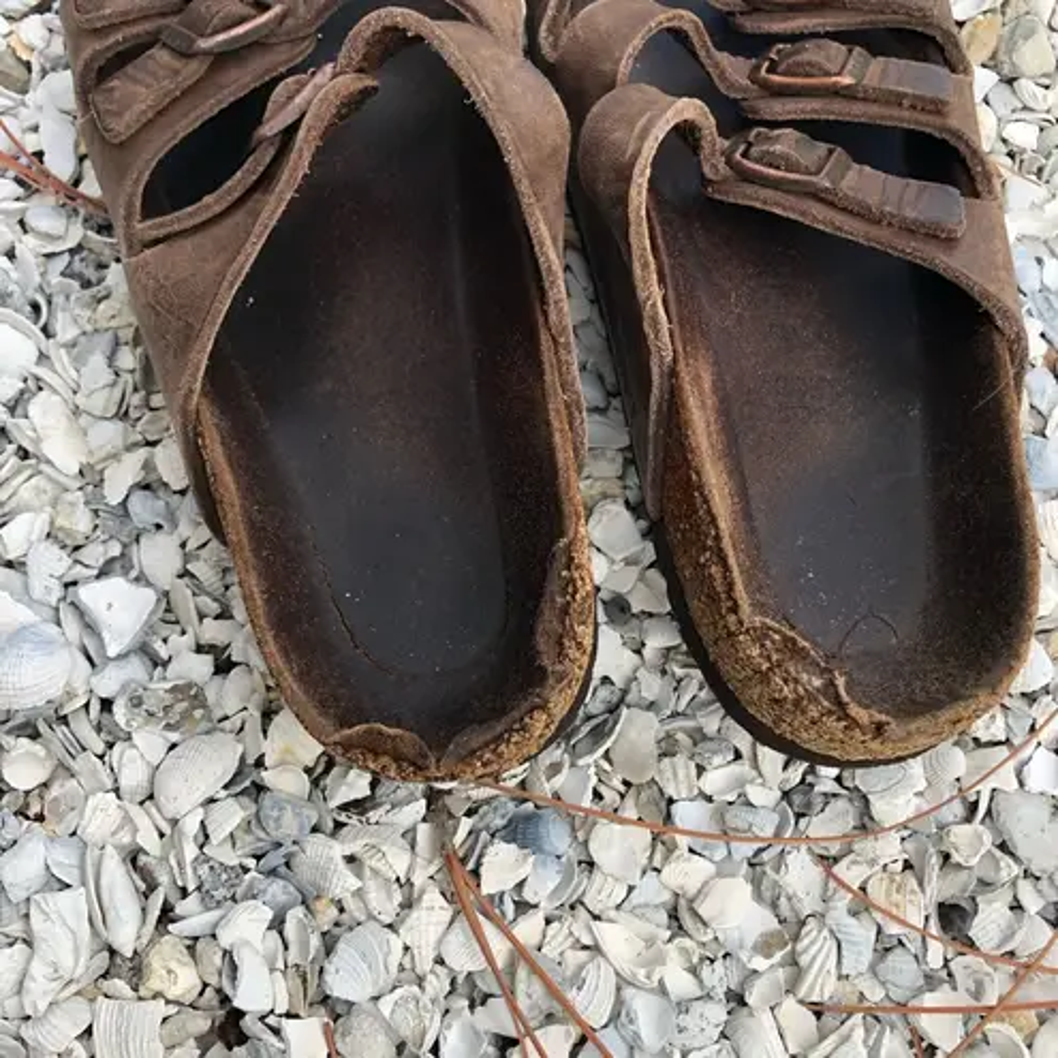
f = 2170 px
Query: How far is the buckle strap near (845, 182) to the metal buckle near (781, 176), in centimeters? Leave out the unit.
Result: 1.5
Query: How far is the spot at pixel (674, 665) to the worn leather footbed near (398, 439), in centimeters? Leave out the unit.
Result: 9.1
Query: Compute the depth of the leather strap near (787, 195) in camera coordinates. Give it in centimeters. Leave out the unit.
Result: 50.4
